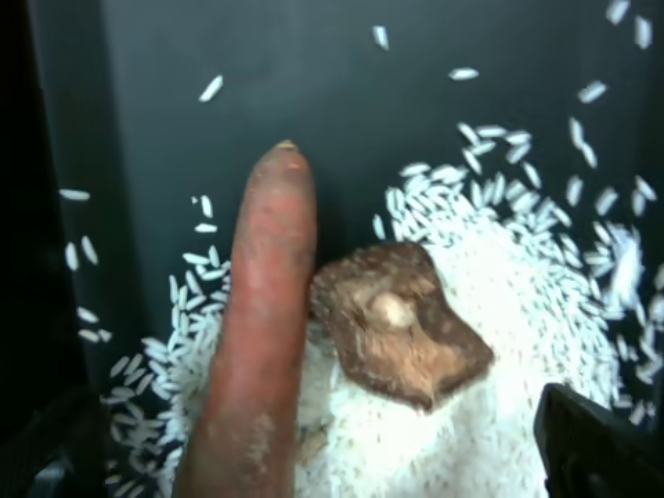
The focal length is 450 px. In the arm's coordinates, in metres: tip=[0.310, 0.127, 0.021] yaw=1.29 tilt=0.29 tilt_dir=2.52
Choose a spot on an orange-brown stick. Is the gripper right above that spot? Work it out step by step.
Orange-brown stick: at (235, 464)
Spot straight below the gripper: (308, 359)
Offset right in the picture ≈ -0.017 m
Offset up in the picture ≈ -0.009 m
Picture right, in the arm's axes = (cos(yaw), sin(yaw)) = (cos(1.29), sin(1.29)) = (0.277, 0.961)
Picture up, in the arm's axes = (-sin(yaw), cos(yaw)) = (-0.961, 0.277)
Move = offset right × picture right + offset up × picture up = -0.017 × (0.277, 0.961) + (-0.009) × (-0.961, 0.277) = (0.004, -0.019) m
Target = tip + move = (0.310, 0.127) + (0.004, -0.019) = (0.314, 0.108) m
Distance to move = √(0.004² + (-0.019)²) = 0.019 m
Lined up (within 0.02 m)? 0.019 < 0.02, so yes
